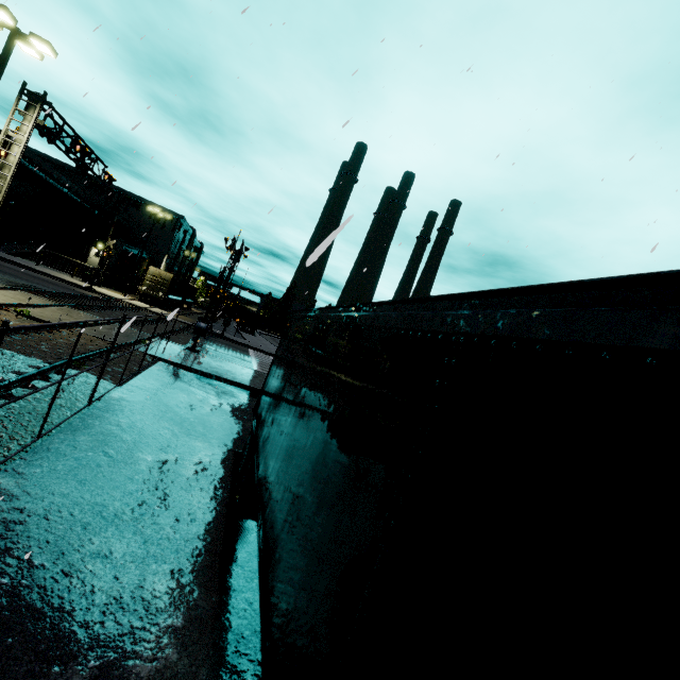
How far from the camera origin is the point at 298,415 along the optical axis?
423cm

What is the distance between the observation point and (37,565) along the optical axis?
11.9 feet

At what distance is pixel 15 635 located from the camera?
2980mm

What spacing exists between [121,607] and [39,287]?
1035 inches

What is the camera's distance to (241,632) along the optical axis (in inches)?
157

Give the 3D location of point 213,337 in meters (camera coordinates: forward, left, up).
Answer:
(32.66, 12.20, 0.26)

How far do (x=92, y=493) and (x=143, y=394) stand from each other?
503cm

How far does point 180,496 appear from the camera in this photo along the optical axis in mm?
6133

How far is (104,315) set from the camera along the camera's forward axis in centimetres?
2105

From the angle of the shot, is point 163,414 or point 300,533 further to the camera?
point 163,414

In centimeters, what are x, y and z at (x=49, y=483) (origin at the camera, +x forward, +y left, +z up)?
(472, 404, -200)

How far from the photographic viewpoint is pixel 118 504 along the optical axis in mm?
5188

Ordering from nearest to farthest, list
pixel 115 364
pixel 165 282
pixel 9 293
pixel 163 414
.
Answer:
pixel 163 414, pixel 115 364, pixel 9 293, pixel 165 282

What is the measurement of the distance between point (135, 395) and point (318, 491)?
852 centimetres

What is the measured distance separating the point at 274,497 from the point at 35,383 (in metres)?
6.79

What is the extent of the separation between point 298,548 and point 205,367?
14.6 meters

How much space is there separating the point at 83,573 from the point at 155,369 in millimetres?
9924

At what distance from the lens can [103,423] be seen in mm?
7051

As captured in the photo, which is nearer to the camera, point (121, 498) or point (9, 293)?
point (121, 498)

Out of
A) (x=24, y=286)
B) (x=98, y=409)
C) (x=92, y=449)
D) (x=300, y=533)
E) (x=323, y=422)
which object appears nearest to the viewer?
(x=300, y=533)

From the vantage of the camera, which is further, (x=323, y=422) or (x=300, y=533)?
(x=323, y=422)

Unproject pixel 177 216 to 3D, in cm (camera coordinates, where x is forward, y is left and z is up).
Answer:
(6256, 2981, 2278)

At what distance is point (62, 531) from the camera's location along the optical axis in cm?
415
